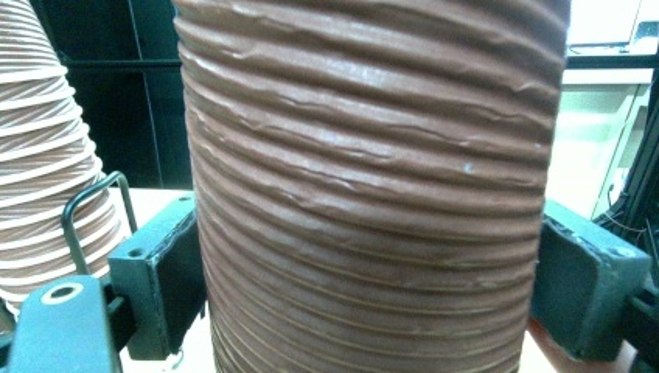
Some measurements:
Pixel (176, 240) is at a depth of 2.8in.
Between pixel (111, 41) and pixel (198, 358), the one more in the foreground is pixel (198, 358).
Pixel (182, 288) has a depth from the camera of 2.9in.
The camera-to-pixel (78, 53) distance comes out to 48.3in.
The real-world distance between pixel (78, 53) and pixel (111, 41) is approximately 4.9in.
